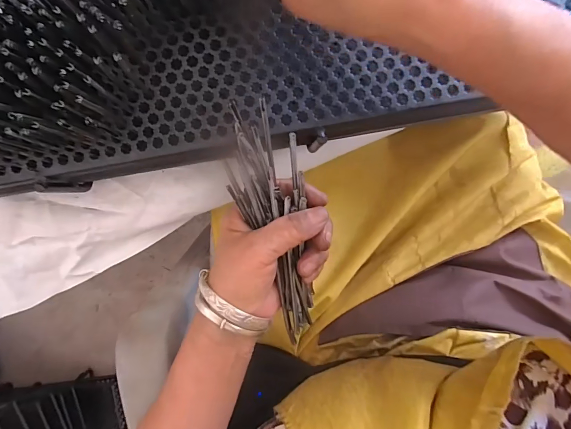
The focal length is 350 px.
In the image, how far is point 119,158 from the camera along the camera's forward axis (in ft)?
0.841

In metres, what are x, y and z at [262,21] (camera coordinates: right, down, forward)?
(-0.017, -0.138, 0.246)

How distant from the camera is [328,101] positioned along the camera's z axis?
0.254m

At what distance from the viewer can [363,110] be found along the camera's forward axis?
0.837 ft

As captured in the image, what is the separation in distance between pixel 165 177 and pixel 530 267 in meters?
0.386

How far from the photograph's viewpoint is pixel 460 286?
1.056 feet

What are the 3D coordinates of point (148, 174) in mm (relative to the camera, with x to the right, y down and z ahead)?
(-132, -39, 334)

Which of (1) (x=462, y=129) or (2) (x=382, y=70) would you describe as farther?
(1) (x=462, y=129)

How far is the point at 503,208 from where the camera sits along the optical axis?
14.11 inches

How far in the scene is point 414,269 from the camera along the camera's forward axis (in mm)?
337

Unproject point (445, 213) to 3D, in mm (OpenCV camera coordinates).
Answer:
(159, -1, 355)

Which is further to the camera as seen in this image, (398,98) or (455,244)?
(455,244)

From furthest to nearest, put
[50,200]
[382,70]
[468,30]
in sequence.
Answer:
[50,200], [382,70], [468,30]

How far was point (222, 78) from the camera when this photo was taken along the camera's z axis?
252mm

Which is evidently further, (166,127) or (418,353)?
(418,353)

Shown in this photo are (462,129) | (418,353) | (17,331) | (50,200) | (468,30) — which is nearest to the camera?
(468,30)

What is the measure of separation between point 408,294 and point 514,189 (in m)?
0.159

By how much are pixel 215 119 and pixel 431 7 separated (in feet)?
0.514

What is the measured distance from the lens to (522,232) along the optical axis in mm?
370

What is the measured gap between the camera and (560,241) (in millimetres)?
378

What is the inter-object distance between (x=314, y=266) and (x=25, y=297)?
1.006 feet

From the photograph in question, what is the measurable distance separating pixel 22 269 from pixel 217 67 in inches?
11.16

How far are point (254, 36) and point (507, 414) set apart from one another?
29.0 centimetres
